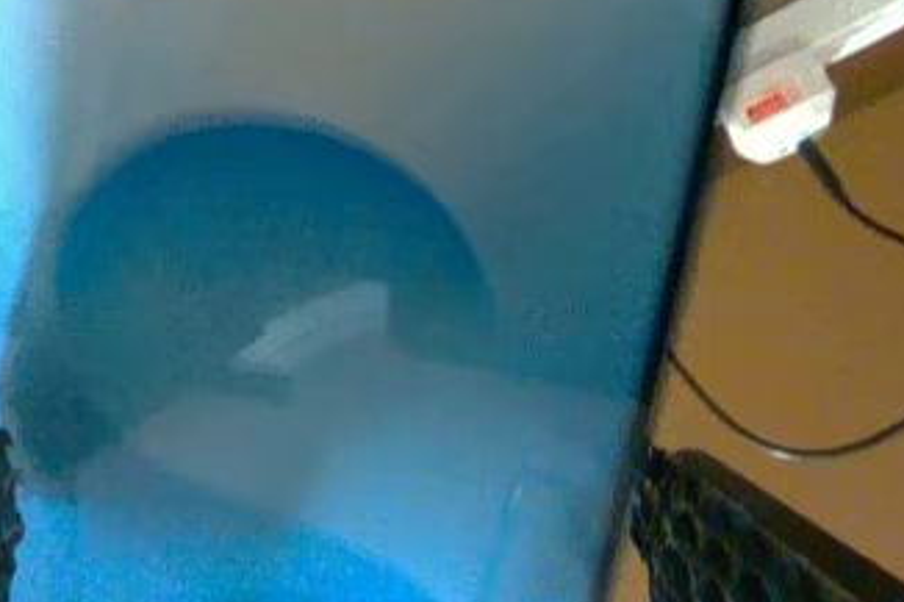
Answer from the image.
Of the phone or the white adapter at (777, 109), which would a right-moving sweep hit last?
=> the white adapter
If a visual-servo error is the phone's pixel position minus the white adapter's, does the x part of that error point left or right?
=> left
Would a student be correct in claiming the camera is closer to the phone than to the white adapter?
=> yes
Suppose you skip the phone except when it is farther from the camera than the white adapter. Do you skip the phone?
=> yes
